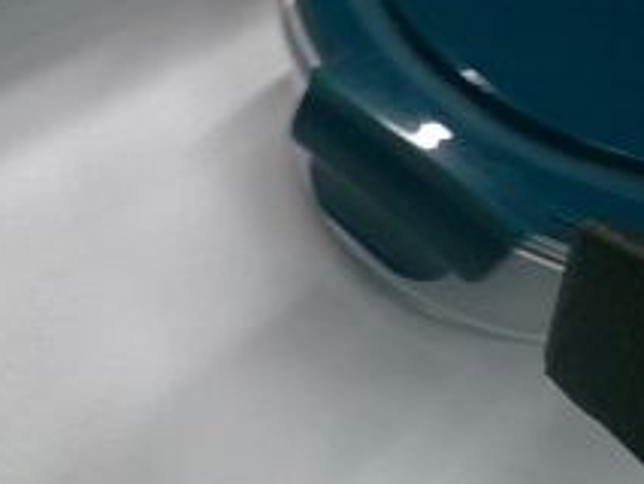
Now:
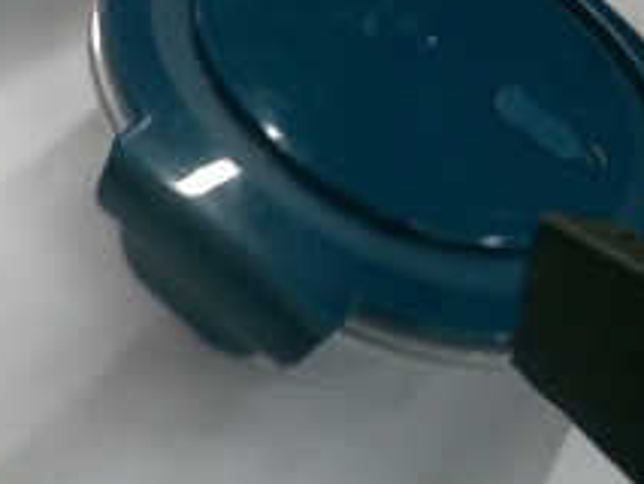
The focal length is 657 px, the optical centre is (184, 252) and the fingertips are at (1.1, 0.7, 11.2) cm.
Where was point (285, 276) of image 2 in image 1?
[476, 187]
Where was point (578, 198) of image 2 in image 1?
out of view
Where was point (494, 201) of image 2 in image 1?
out of view
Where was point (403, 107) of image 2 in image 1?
[600, 43]
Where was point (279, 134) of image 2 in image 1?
[468, 69]
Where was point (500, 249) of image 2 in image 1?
out of view
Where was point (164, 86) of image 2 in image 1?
[355, 29]
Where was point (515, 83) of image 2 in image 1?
out of view
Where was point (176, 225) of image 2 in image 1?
[368, 146]
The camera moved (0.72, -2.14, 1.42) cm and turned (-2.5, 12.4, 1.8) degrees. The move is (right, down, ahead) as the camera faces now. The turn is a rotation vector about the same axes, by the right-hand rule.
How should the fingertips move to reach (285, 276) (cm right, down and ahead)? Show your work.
In image 1: (476, 187)
Lens distortion: small
Corrected for the turn = (476, 187) rotated by (2.5, -12.4, -1.8) degrees = (317, 157)
Disparity in y = 157 - 276 = -119 px
Pixels from centre = 157 - 252 = -95 px
Depth = (focal length * move down - pixels from centre * move ahead) / disparity = (657 * (-2.14) - (-95) * 1.42) / (-119) = (-1405.98 - (-134.9)) / (-119) = -1271.08 / (-119) = 10.7 cm
Right of the camera = (x - centre x) * depth / focal length = (285 - 184) * 10.7 / 657 = 1.6 cm
Down from the camera = (y - centre y) * depth / focal length = (276 - 252) * 10.7 / 657 = 0.4 cm
From the fingertips = (right, down, depth) - fingertips = (1.6, 0.4, 10.7) - (1.1, 0.7, 11.2) = (0.5, -0.3, -0.5) cm
Would the fingertips close on that exact spot? yes
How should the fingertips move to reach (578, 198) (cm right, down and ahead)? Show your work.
In image 1: out of view, so can't triangulate
Estimated depth ≈ 12.9 cm
Right of the camera = (x - centre x) * depth / focal length = (578 - 184) * 12.9 / 657 = 7.7 cm
Down from the camera = (y - centre y) * depth / focal length = (198 - 252) * 12.9 / 657 = -1.1 cm
From the fingertips = (right, down, depth) - fingertips = (7.7, -1.1, 12.9) - (1.1, 0.7, 11.2) = (6.6, -1.8, 1.7) cm
Would the fingertips close on that exact spot? no
